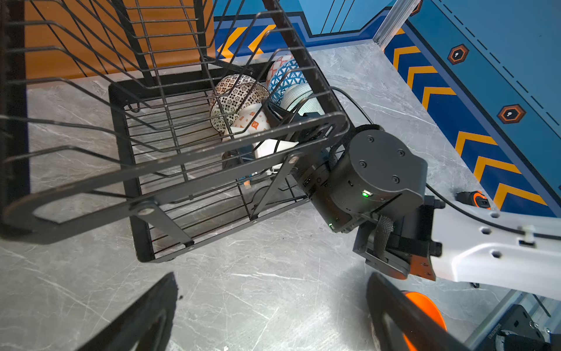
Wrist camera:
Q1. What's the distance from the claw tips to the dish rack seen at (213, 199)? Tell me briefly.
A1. 285 millimetres away.

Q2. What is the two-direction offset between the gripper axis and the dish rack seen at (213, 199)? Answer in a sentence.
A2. Shift 105 millimetres left and 114 millimetres down.

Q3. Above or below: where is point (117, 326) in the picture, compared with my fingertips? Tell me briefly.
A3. In the picture, point (117, 326) is below the fingertips.

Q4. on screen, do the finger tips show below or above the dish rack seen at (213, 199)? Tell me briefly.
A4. The finger tips appear below the dish rack seen at (213, 199) in the photo.

